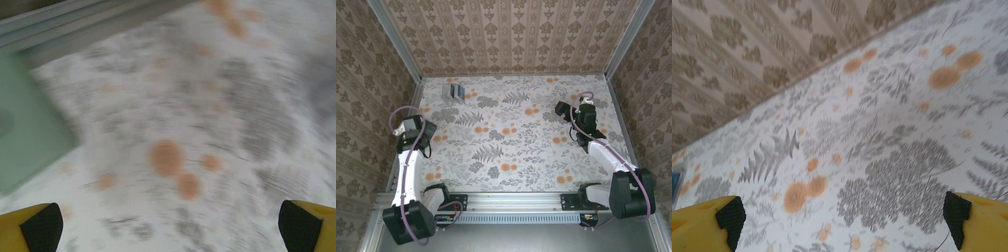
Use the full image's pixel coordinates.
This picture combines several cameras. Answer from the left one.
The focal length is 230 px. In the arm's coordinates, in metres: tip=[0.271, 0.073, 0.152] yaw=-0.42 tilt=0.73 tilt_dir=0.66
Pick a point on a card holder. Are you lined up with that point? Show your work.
Card holder: at (19, 134)
Spot straight below the gripper: (114, 187)
Offset right in the picture: about -0.082 m
Offset up in the picture: about 0.047 m
Picture right, in the arm's axes = (cos(yaw), sin(yaw)) = (cos(-0.42), sin(-0.42)) = (0.913, -0.408)
Picture up, in the arm's axes = (-sin(yaw), cos(yaw)) = (0.408, 0.913)
Move = offset right * picture right + offset up * picture up = -0.082 * (0.913, -0.408) + 0.047 * (0.408, 0.913) = (-0.056, 0.076) m
Target = tip + move = (0.271, 0.073) + (-0.056, 0.076) = (0.215, 0.149) m
Distance to move = sqrt((-0.056)^2 + 0.076^2) = 0.094 m
Lined up (within 0.02 m)? 0.094 >= 0.02, so no
